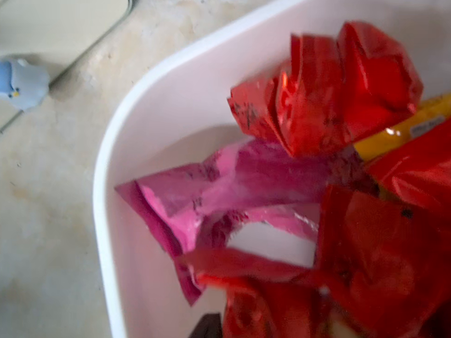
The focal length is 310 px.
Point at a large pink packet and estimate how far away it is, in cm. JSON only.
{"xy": [195, 203], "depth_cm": 11.5}
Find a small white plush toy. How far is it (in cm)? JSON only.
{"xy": [14, 80], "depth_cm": 17.8}
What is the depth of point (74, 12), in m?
0.185
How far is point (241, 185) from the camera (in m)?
0.117
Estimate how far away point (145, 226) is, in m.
0.126
